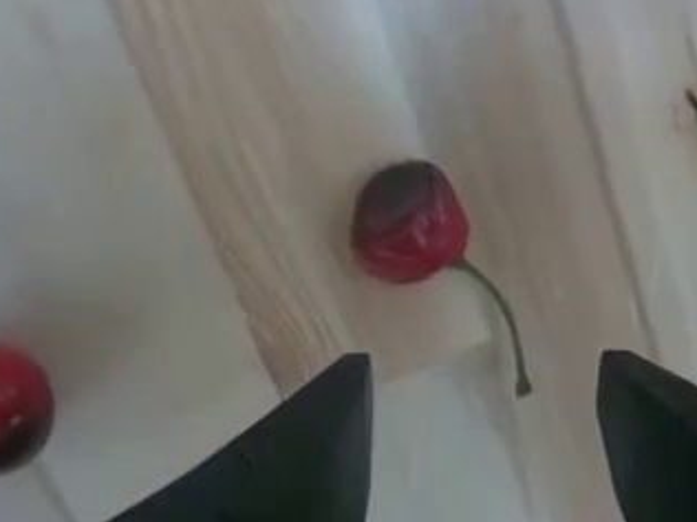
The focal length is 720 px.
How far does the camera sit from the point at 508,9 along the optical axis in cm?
13.3

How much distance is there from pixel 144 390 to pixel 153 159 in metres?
0.043

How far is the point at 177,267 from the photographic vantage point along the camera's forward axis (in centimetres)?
13.3

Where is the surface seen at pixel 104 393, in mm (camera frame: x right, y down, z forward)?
(-44, 24, 136)

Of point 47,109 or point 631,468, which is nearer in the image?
point 631,468

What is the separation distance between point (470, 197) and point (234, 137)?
0.046 meters

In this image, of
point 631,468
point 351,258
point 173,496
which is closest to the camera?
point 173,496

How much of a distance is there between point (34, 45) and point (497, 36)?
3.19 inches

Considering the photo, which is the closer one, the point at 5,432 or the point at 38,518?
the point at 5,432

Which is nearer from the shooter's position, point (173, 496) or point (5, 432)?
point (173, 496)

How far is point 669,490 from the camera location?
7.9cm

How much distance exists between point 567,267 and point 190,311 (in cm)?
7.6

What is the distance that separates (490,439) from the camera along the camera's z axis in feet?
0.494

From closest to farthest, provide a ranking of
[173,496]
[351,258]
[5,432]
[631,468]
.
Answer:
[173,496]
[631,468]
[5,432]
[351,258]

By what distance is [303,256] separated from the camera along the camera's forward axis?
137 millimetres

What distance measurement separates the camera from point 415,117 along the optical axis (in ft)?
0.442

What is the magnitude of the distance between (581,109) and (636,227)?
0.093ft

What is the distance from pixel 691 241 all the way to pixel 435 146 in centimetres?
6.2

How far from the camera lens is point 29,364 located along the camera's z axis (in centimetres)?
12.2

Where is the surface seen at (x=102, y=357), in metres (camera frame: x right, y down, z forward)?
(-0.044, 0.018, 0.135)

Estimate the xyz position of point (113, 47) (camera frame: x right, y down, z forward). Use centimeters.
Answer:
(-3.9, -3.6, 12.5)

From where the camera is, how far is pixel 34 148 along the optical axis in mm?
126

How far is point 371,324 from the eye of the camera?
5.57 inches
